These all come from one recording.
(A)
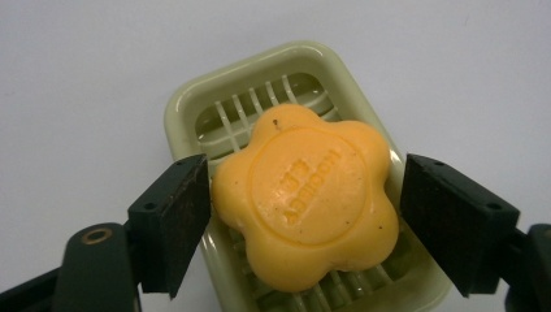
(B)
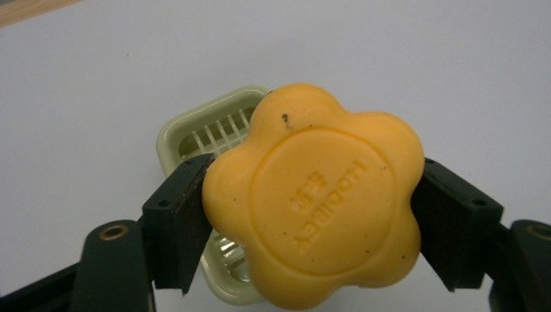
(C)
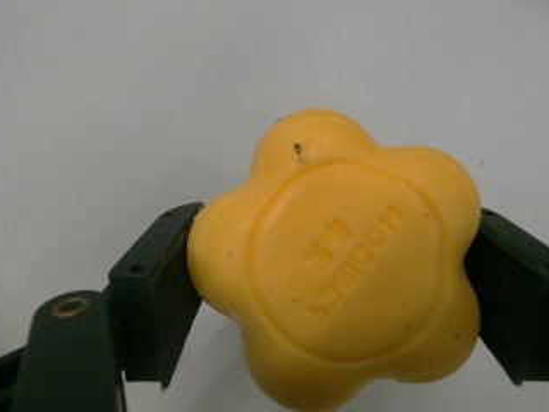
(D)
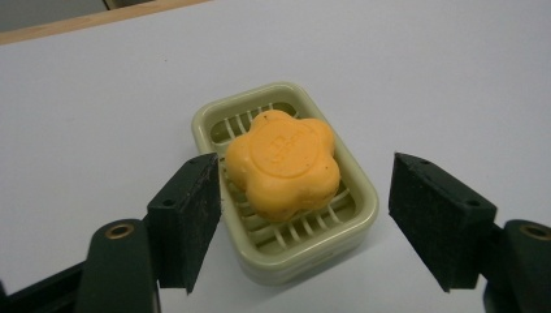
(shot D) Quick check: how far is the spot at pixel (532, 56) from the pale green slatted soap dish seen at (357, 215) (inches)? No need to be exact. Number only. 11
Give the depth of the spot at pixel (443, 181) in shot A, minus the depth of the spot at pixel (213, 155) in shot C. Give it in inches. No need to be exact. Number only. -4
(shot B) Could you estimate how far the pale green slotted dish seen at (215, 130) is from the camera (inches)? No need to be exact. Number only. 8
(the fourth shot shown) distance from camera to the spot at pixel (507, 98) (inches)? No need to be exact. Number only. 9
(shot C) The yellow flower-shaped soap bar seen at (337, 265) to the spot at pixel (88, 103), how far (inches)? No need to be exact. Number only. 6
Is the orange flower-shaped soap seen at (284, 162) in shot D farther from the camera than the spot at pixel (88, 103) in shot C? No.
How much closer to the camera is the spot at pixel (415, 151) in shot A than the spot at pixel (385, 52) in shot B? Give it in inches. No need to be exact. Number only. 4
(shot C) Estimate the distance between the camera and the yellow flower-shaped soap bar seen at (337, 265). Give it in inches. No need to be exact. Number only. 3
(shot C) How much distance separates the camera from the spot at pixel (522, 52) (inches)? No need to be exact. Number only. 7
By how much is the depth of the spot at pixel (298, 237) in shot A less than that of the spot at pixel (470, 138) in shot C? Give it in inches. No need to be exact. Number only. 3
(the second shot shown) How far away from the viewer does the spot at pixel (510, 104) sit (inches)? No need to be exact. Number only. 8
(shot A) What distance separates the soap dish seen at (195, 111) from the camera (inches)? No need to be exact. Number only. 5
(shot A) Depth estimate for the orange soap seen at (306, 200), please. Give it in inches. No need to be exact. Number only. 3
